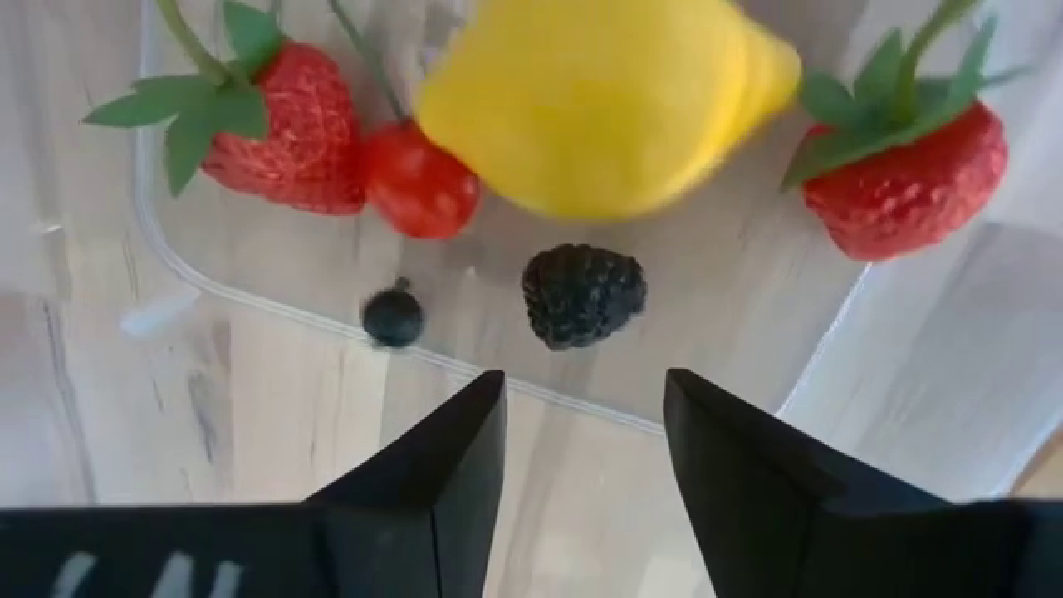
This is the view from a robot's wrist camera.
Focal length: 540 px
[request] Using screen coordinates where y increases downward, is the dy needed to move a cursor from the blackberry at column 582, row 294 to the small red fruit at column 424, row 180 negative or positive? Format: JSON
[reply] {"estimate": "negative"}
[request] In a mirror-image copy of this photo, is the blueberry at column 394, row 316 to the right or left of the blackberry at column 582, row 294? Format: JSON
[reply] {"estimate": "right"}
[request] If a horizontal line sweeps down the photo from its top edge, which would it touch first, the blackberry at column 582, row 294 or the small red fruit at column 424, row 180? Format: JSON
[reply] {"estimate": "the small red fruit"}
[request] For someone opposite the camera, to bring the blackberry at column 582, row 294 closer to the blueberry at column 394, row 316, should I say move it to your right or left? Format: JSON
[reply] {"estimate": "right"}
